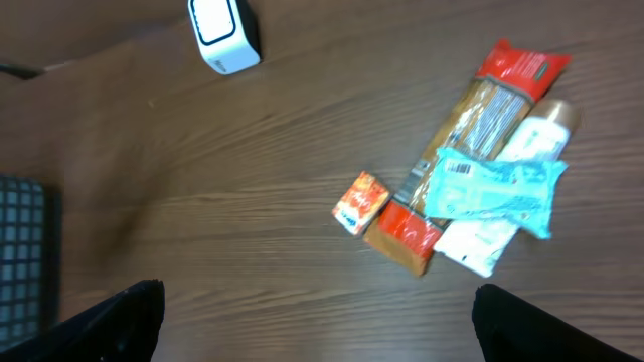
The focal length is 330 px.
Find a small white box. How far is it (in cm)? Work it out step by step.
Location: (224, 23)
Edge pixels: (197, 40), (256, 24)
Size in the image = sqrt((256 - 197)^2 + (40 - 24)^2) = 61 px
Real size: about 10.3 cm
Distance from the camera = focal length * real size / size in the image = 330 * 10.3 / 61 = 55.7 cm
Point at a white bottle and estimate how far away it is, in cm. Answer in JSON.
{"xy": [473, 242], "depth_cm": 37.9}
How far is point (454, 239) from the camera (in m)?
0.38
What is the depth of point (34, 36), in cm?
75.3
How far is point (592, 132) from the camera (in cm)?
37.4
